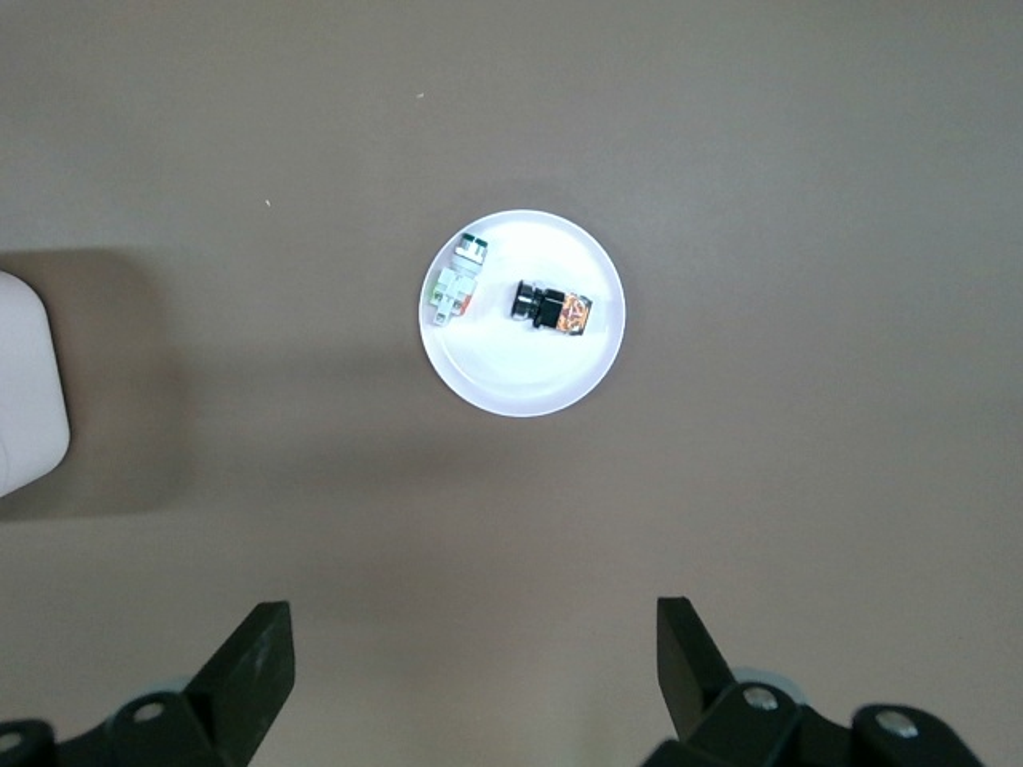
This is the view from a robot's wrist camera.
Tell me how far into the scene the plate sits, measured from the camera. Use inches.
Somewhere near 22.9 inches.
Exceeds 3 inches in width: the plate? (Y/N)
Y.
